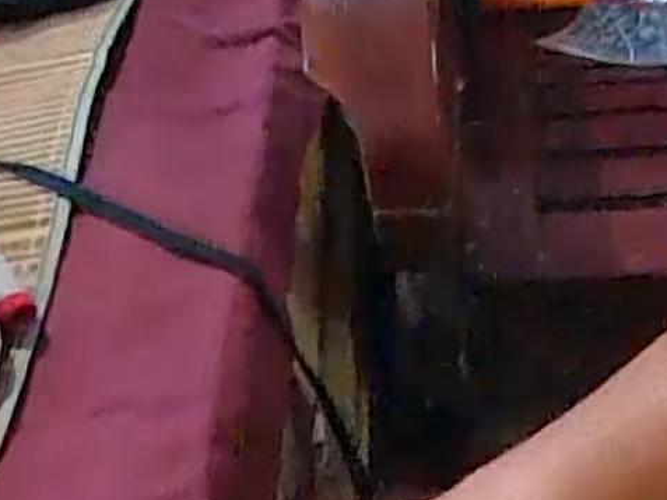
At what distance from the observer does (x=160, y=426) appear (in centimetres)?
48.7

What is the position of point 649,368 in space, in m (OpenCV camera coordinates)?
(0.120, 0.045, 0.367)

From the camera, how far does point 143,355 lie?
19.90 inches

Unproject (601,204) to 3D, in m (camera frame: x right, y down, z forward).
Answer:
(0.187, -0.031, 0.673)

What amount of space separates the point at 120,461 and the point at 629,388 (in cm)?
24.2

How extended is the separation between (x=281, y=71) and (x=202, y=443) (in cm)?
27.9

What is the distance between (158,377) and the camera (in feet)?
1.642

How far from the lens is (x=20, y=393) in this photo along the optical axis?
1.612 ft

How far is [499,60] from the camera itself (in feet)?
2.690

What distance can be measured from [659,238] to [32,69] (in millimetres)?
422

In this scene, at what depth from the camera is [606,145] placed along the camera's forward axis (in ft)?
2.327

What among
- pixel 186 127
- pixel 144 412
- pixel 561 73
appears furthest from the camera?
pixel 561 73

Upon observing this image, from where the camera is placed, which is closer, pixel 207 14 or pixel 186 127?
pixel 186 127

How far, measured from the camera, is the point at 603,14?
32.95 inches

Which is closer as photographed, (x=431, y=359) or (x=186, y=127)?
(x=186, y=127)

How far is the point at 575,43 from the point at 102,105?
409 mm

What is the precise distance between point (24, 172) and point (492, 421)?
0.415m

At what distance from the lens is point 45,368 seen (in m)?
0.500

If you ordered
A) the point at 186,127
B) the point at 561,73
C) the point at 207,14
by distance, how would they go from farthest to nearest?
the point at 561,73 > the point at 207,14 > the point at 186,127

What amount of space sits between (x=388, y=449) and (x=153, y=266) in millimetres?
359

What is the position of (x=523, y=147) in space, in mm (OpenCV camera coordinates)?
(142, -77, 726)

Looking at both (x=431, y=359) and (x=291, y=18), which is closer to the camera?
(x=291, y=18)

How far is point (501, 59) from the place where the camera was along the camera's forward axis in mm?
819
